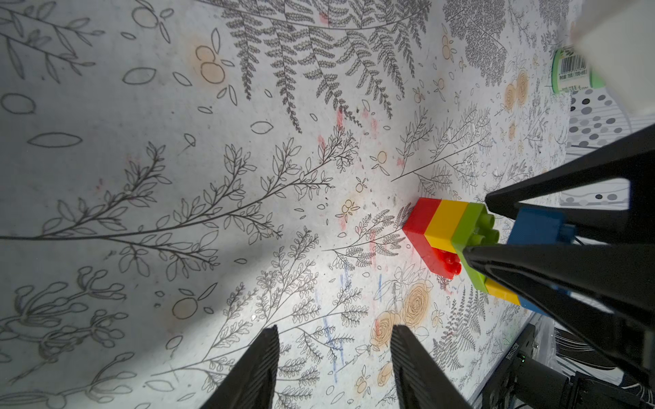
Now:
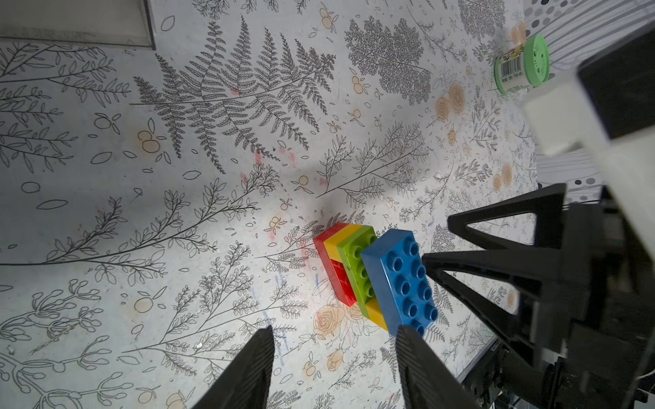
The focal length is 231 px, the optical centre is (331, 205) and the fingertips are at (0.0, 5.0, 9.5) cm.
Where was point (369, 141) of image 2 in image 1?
[446, 121]
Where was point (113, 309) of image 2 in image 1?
[143, 313]
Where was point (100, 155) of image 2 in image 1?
[138, 72]
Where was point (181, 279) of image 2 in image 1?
[236, 274]
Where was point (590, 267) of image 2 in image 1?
out of view
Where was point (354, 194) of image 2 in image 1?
[425, 183]
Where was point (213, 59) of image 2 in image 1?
out of view
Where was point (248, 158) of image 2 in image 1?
[329, 117]
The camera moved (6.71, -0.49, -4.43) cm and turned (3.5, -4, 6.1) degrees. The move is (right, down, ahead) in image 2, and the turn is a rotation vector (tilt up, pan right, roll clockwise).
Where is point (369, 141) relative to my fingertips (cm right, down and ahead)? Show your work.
Same point in image 1: (446, 121)
Lens distortion: small
Without the rotation = (446, 121) rotated by (-3.5, 4, -6.1) degrees = (455, 121)
Shift in x = 455 - 369 = 86 px
Pixels from centre = 455 - 331 = 124 px
Depth = (focal length * move right - pixels from centre * move ahead) / shift = (231 * 6.71 - 124 * (-4.43)) / 86 = (1550.01 - (-549.32)) / 86 = 2099.33 / 86 = 24.4 cm
Right of the camera ~ 4.0 cm
Down from the camera ~ -6.3 cm
From the fingertips = (right, down, depth) - fingertips = (4.0, -6.3, 24.4) - (0.0, 5.0, 9.5) = (4.0, -11.3, 14.9) cm
Between the fingers? no
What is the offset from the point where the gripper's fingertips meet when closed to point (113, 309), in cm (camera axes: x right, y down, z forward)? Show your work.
Same point in image 1: (143, 313)
Lens distortion: small
Without the rotation = (143, 313) rotated by (-3.5, 4, -6.1) degrees = (176, 343)
Shift in x = 176 - 113 = 63 px
Pixels from centre = 176 - 331 = -155 px
Depth = (focal length * move right - pixels from centre * move ahead) / shift = (231 * 6.71 - (-155) * (-4.43)) / 63 = (1550.01 - 686.65) / 63 = 863.36 / 63 = 13.7 cm
Right of the camera ~ -13.0 cm
Down from the camera ~ 5.8 cm
From the fingertips = (right, down, depth) - fingertips = (-13.0, 5.8, 13.7) - (0.0, 5.0, 9.5) = (-13.0, 0.8, 4.2) cm
Between the fingers? no
